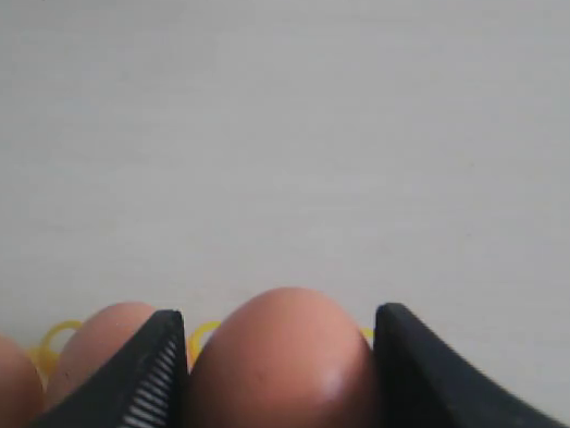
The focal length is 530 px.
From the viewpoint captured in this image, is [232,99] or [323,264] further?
[232,99]

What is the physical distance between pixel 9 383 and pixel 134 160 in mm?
147

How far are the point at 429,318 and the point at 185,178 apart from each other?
5.35 inches

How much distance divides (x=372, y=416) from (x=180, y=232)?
167 millimetres

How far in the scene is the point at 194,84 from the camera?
317mm

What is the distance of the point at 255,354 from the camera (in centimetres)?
10.4

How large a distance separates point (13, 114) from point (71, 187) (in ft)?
0.23

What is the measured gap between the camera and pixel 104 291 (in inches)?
9.32

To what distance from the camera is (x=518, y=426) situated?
0.07 m

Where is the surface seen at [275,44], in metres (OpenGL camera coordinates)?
(-0.006, 0.108, -0.337)

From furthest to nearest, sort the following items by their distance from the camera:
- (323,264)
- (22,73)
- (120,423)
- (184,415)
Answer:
(22,73) → (323,264) → (184,415) → (120,423)

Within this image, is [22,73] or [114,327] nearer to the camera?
[114,327]

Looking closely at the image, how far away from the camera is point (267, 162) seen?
0.28 m

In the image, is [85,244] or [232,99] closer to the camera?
[85,244]

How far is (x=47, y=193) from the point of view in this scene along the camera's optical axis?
0.888ft

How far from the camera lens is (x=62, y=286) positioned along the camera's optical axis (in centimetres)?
23.9

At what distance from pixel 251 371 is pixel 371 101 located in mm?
229

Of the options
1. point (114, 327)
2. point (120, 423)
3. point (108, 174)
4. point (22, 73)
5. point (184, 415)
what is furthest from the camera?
point (22, 73)

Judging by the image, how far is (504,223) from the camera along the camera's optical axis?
253 millimetres

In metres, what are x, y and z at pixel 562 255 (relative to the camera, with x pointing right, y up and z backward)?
(0.122, -0.018, -0.242)

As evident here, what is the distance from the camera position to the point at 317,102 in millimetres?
305

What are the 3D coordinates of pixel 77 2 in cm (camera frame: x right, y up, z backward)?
(-14.4, 14.7, -36.9)

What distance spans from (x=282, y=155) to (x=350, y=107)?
0.171ft
